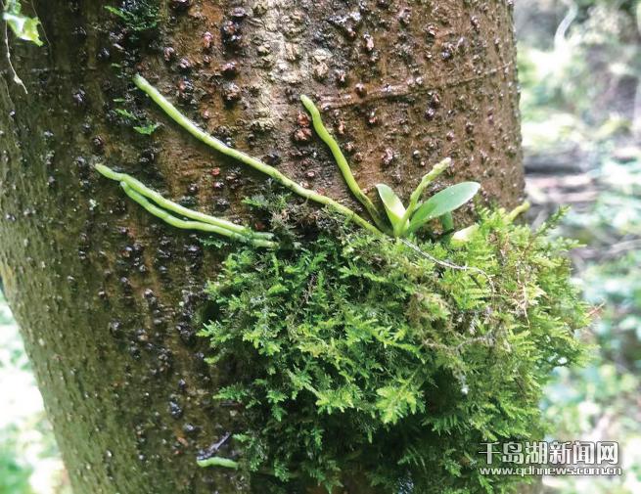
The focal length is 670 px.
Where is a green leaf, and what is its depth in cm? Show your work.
Position in the image: (443, 202)
Endpoints: (409, 226), (478, 183)
Size in pixels = √((478 − 409)² + (226 − 183)²) = 81 px
Actual size ≈ 2.9 cm
Distance from the camera = focal length × actual size / size in pixels = 670 × 2.9 / 81 = 24.0 cm
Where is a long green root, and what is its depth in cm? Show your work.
Position in the image: (247, 157)
Endpoints: (133, 79), (380, 234)
Size in pixels = √((380 − 133)² + (234 − 79)²) = 292 px
Actual size ≈ 9.9 cm
Distance from the camera = focal length × actual size / size in pixels = 670 × 9.9 / 292 = 22.7 cm
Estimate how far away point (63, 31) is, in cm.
22.1
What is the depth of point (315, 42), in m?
0.226
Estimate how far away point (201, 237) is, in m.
0.232
